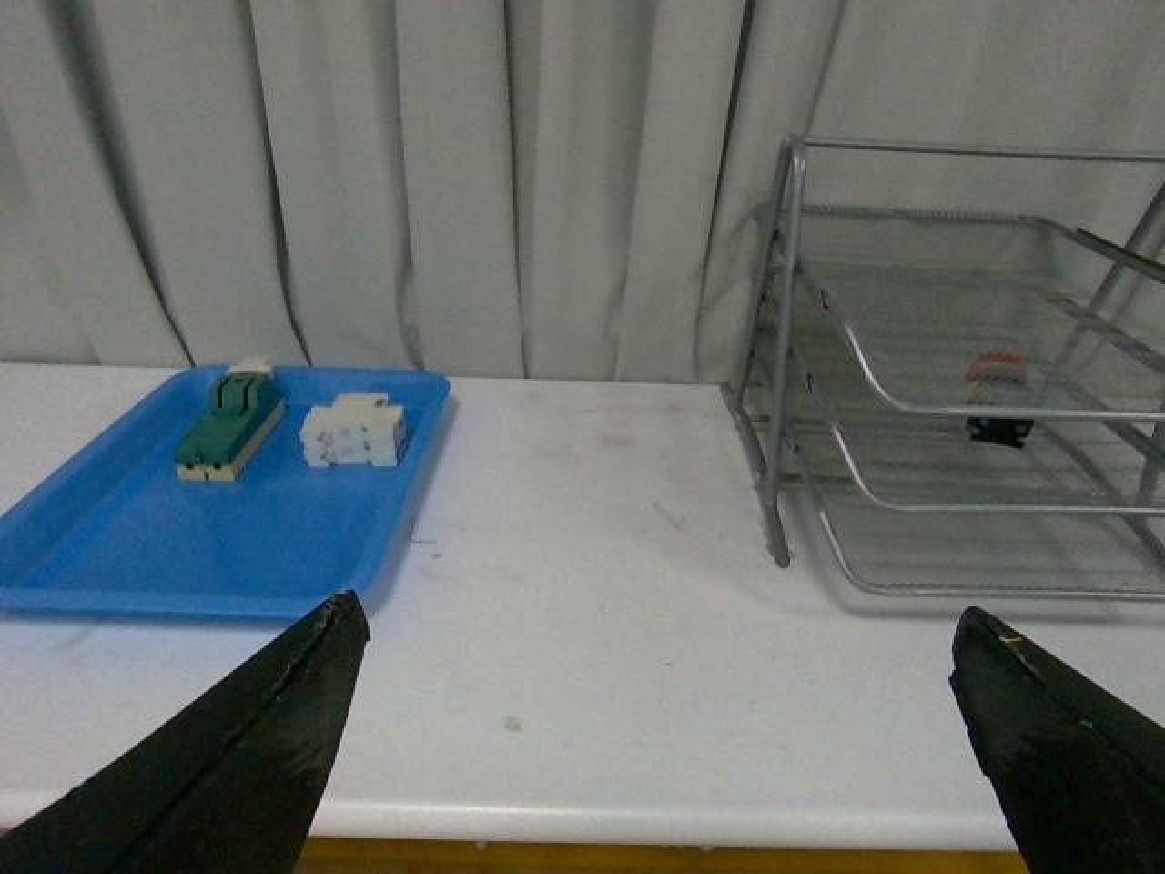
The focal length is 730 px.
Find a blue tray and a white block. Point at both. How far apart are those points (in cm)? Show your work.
Blue tray: at (110, 545), depth: about 51.0 cm
White block: at (355, 432), depth: about 59.4 cm
Difference in the image plane: about 17.0 cm
Depth difference = 59.4 - 51.0 = 8.4 cm
Distance = sqrt(difference in the image plane^2 + depth difference^2) = sqrt(17.0^2 + 8.4^2) = 19.0 cm
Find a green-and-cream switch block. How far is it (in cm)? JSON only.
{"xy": [226, 421], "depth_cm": 61.5}
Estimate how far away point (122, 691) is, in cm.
40.2
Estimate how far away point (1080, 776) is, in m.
0.075
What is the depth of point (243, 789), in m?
0.072
